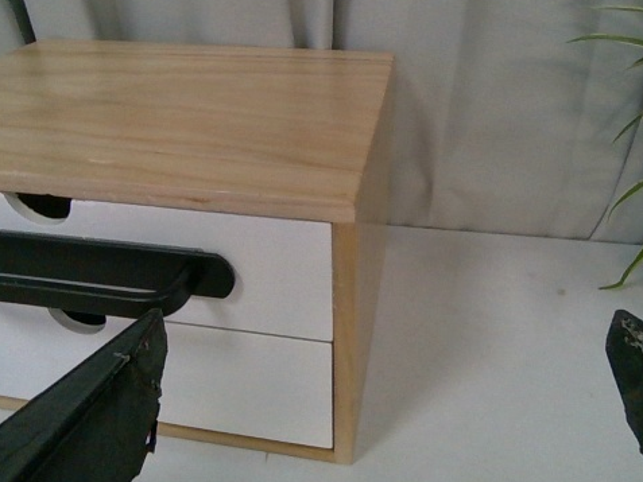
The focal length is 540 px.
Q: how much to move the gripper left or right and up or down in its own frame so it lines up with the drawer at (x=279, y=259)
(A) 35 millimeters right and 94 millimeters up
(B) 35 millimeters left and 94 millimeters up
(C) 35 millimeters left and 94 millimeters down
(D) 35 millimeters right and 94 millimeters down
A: C
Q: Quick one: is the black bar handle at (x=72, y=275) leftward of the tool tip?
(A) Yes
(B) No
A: A
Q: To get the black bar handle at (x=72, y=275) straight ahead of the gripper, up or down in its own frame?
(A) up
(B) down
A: B
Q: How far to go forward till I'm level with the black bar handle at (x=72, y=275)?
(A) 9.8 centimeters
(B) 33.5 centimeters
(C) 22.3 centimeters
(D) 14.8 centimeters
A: D
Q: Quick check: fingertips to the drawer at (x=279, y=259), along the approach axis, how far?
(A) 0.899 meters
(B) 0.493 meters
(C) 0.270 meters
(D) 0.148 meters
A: D
